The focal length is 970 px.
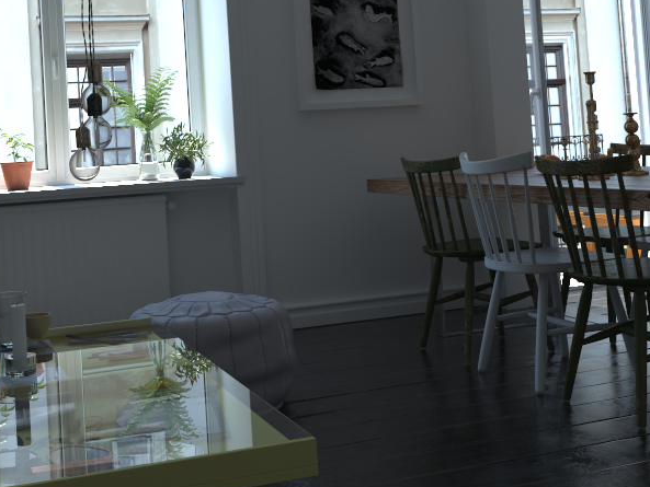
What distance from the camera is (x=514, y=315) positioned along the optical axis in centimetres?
387

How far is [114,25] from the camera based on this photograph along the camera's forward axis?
4889 mm

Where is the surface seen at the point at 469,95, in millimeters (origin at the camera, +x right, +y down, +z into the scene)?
(772, -789, 5160)

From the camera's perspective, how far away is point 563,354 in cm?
403

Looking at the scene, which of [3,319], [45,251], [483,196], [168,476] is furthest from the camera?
[45,251]

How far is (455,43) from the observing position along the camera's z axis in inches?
201

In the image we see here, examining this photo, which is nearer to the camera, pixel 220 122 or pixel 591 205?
pixel 591 205

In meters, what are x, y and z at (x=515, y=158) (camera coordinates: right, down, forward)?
(0.66, -0.30, 3.42)

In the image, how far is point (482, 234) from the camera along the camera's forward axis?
368cm

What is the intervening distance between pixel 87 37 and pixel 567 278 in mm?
2628

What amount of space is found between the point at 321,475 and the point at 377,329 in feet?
6.53

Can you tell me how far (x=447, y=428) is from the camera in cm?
317

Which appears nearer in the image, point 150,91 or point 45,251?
point 45,251

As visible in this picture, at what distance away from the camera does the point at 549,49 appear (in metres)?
15.2

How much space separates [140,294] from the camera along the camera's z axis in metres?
4.60

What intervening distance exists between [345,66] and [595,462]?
261cm

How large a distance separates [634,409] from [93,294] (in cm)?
241

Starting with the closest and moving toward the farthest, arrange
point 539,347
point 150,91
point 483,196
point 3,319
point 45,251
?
point 3,319, point 539,347, point 483,196, point 45,251, point 150,91

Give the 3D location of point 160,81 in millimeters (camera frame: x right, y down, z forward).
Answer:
(-868, -852, 5006)

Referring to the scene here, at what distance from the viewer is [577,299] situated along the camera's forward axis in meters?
5.32

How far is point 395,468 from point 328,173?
7.50 feet

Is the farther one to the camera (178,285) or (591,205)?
(178,285)

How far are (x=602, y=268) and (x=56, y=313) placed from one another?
249 cm
